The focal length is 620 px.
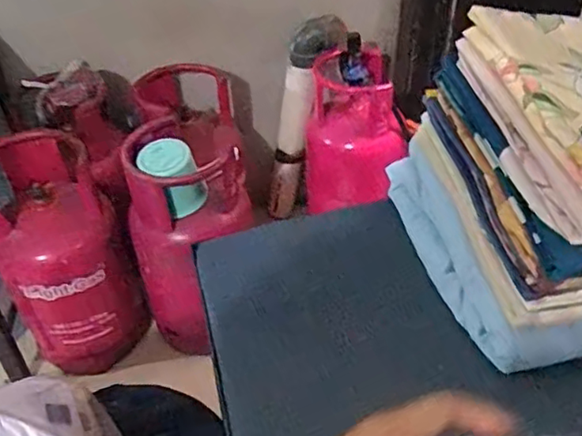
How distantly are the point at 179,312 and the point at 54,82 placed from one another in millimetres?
655

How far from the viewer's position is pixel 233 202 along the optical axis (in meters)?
1.517

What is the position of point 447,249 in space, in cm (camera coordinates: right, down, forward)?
(20.0, 4.1, 78.6)

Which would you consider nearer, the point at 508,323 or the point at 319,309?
the point at 508,323

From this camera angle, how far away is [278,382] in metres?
0.923

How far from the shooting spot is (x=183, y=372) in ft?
5.482

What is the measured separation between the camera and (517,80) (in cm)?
67.0

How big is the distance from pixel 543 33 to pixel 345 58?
40.82 inches

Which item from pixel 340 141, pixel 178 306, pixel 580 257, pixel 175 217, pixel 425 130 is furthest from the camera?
pixel 340 141

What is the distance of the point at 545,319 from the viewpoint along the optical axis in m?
0.660

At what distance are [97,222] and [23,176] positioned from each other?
202 mm

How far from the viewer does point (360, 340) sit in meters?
0.905

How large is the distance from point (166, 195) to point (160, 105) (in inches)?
13.88

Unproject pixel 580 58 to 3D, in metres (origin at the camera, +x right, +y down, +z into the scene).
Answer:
(0.338, -0.187, 0.716)

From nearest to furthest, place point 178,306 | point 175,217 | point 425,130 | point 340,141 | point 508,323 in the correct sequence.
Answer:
point 508,323, point 425,130, point 175,217, point 178,306, point 340,141

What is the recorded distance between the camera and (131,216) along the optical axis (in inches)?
57.07

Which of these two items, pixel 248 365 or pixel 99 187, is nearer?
pixel 248 365

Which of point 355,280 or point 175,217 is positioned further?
point 175,217

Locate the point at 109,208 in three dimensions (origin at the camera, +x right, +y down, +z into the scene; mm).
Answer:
(-431, -21, 1485)

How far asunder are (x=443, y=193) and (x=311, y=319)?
0.897ft

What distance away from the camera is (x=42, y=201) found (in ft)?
4.766

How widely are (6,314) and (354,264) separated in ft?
3.242

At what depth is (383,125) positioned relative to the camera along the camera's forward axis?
1.754 meters
